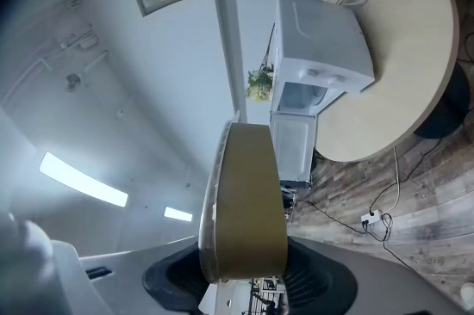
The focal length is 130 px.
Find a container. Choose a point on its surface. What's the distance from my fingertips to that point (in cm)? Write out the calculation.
Where the fingertips would meet: at (239, 233), depth ≈ 10.7 cm
Container: at (241, 201), depth ≈ 8.6 cm
Forward = object depth - fingertip depth = 8.6 - 10.7 = -2.1 cm
Right of the fingertips ≈ 0.3 cm
Down from the fingertips ≈ -3.3 cm
Distance = sqrt(forward^2 + right^2 + down^2) = sqrt((-2.1)^2 + 0.3^2 + (-3.3)^2) = 3.9 cm
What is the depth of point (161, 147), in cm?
242.0
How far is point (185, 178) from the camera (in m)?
3.360
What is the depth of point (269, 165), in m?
0.104
